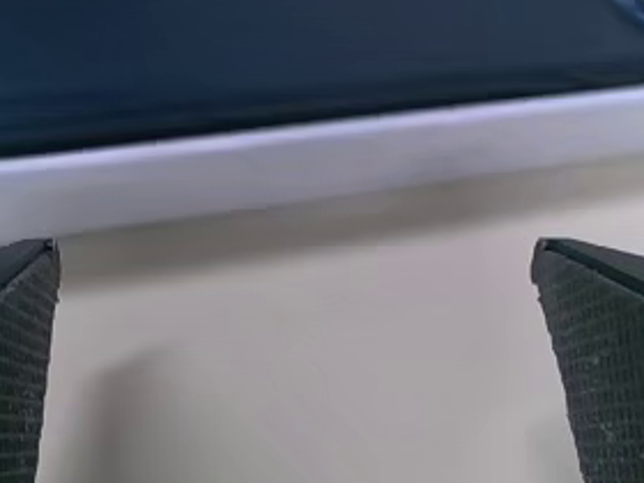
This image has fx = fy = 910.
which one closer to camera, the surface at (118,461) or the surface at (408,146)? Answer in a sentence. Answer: The closer one is the surface at (118,461).
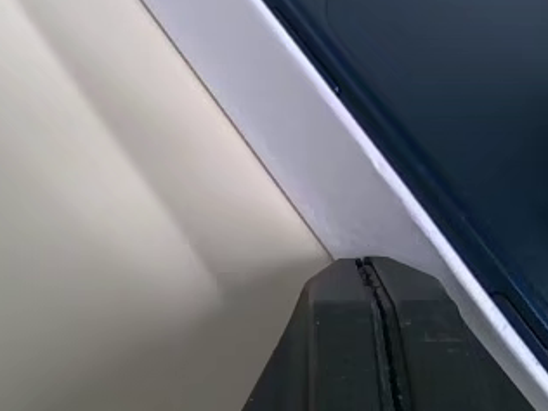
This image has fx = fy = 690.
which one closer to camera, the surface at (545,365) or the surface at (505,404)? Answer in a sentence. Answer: The closer one is the surface at (505,404).
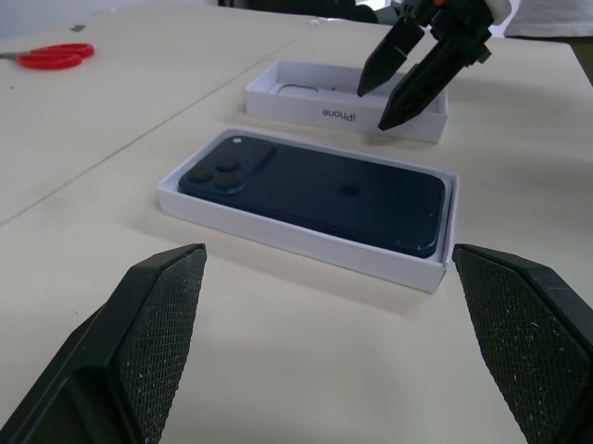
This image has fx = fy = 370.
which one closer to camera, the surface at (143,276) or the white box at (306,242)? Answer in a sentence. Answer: The closer one is the surface at (143,276).
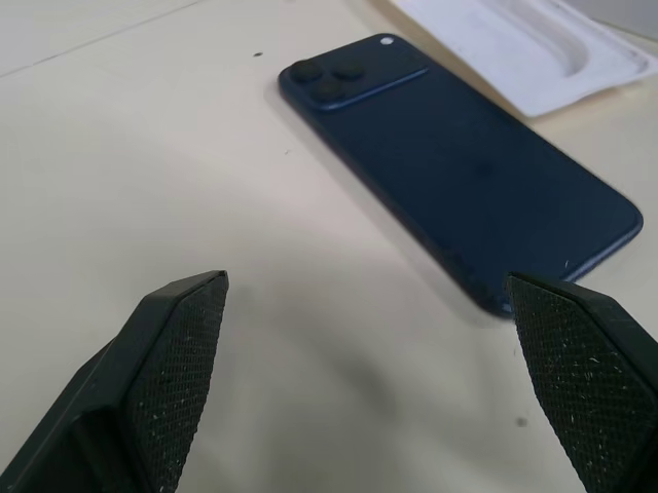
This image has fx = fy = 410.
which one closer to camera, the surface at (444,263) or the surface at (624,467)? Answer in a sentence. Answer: The closer one is the surface at (624,467).
